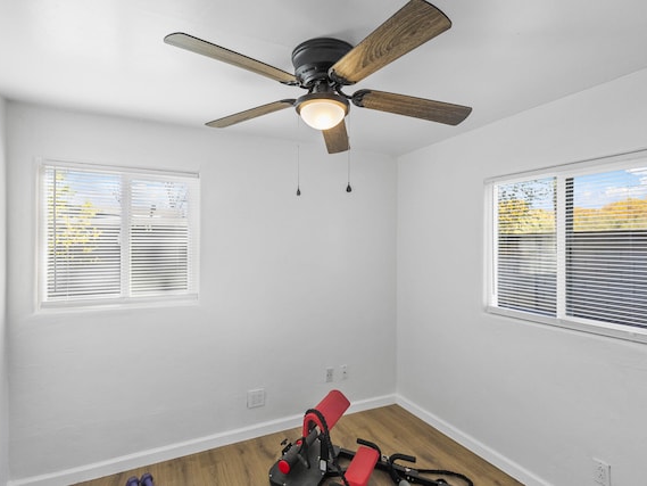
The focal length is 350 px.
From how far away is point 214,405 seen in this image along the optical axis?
2.74 metres

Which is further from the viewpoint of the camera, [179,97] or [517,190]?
[517,190]

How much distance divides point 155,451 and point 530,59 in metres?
3.35

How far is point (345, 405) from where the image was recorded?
263 centimetres

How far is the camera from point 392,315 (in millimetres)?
3590

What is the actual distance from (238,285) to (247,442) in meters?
1.25

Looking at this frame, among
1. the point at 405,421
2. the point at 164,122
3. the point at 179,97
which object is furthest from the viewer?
the point at 405,421

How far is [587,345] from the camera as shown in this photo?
2104mm

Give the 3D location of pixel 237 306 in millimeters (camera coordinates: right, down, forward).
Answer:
(-701, 514, 2839)

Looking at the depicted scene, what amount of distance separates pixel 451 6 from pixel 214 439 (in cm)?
306

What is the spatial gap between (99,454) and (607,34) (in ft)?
12.1

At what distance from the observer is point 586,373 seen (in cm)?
210

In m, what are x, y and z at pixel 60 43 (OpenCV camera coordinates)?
(-1.17, -0.88, 1.53)

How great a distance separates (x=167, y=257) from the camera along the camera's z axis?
104 inches

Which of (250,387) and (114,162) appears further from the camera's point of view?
(250,387)

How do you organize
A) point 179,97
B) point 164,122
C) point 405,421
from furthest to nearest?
point 405,421
point 164,122
point 179,97

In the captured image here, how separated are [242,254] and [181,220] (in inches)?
21.3

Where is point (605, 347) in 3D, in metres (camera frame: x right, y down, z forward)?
(1.56, 0.58, 2.02)

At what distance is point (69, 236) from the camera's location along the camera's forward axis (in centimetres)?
233

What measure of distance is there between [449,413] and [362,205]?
1.95 meters

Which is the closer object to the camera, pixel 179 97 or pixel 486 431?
pixel 179 97

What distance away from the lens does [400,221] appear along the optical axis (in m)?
3.57

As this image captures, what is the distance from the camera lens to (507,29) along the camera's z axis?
1494 millimetres
